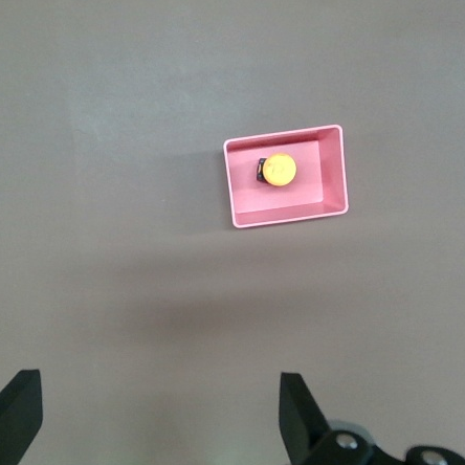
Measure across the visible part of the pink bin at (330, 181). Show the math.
Physical size ≈ 15.4 cm
Edges: (228, 185), (345, 169)
Size in pixels = sqrt((345 - 228)^2 + (185 - 169)^2) = 118 px
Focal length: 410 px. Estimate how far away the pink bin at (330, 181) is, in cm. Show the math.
Distance from the camera = focal length * physical size / size in pixels = 410 * 15.4 / 118 = 53.5 cm
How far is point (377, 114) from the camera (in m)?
0.55
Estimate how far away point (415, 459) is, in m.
0.10
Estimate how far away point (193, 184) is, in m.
0.57
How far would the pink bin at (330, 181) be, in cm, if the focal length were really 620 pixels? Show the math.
Distance from the camera = focal length * physical size / size in pixels = 620 * 15.4 / 118 = 80.9 cm
